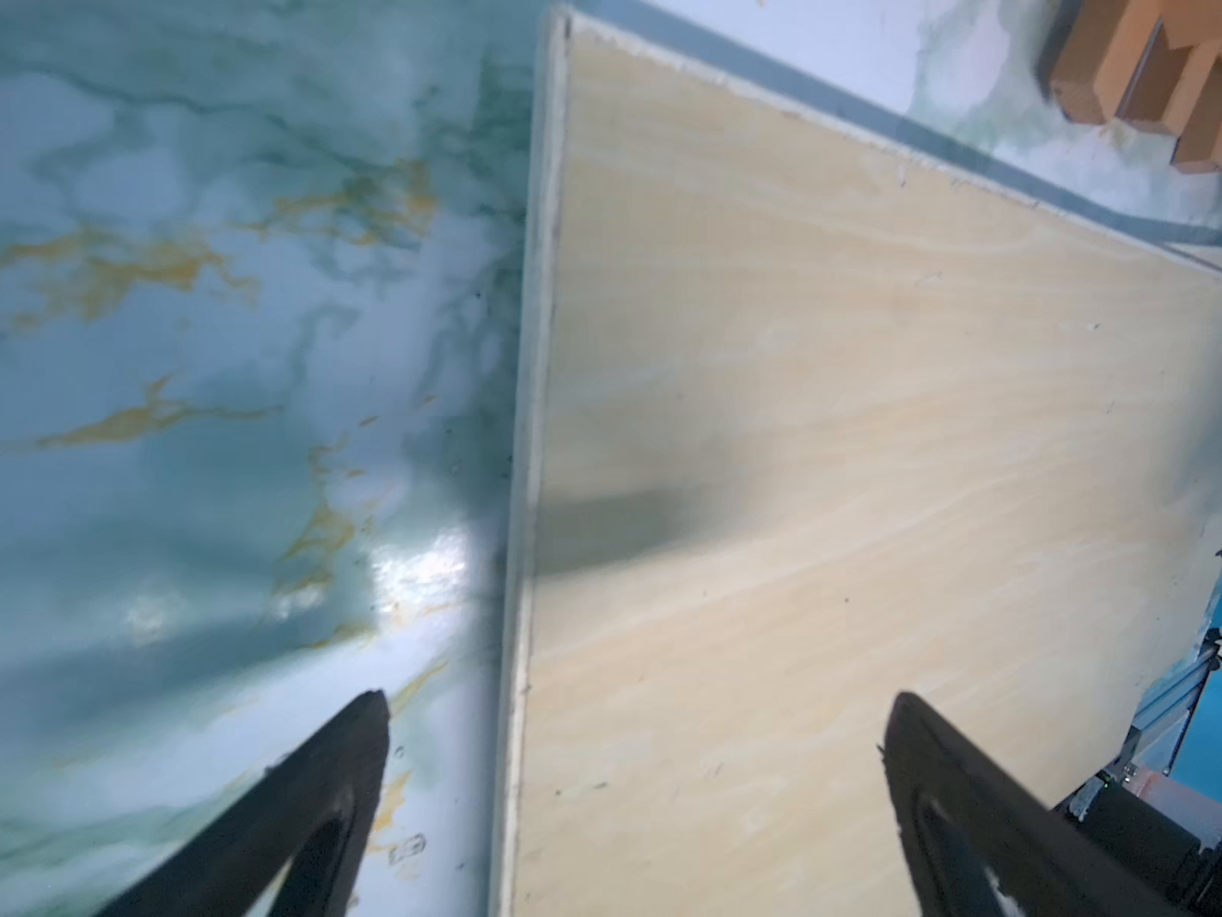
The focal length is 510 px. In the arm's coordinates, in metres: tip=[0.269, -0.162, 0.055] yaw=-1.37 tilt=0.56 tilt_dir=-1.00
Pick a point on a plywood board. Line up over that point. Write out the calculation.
Plywood board: pixel (900, 418)
Going straight down, the gripper lands at: (561, 628)
Gap right in the image ≈ 0.101 m
Gap up in the image ≈ 0.038 m
Image right, in the arm's axes = (cos(yaw), sin(yaw)) = (cos(-1.37), sin(-1.37)) = (0.199, -0.980)
Image up, in the arm's axes = (-sin(yaw), cos(yaw)) = (0.980, 0.199)
Move = gap right × image right + gap up × image up = 0.101 × (0.199, -0.980) + 0.038 × (0.980, 0.199) = (0.057, -0.091) m
New position = tip + move = (0.269, -0.162) + (0.057, -0.091) = (0.326, -0.253) m
Distance to move = √(0.057² + (-0.091)²) = 0.107 m
Lined up before moving (within 0.02 m)? 0.107 ≥ 0.02, so no
